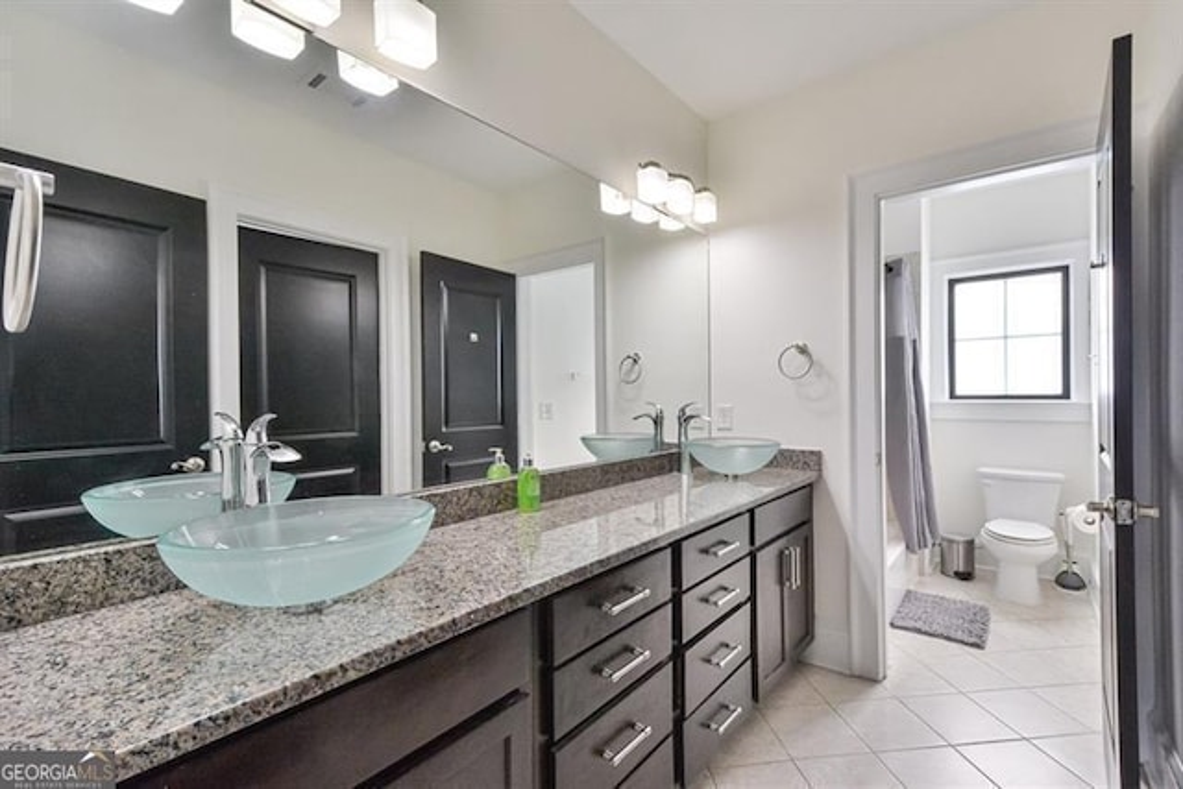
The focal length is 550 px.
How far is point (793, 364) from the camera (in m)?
2.42
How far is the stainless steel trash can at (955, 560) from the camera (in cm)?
339.8
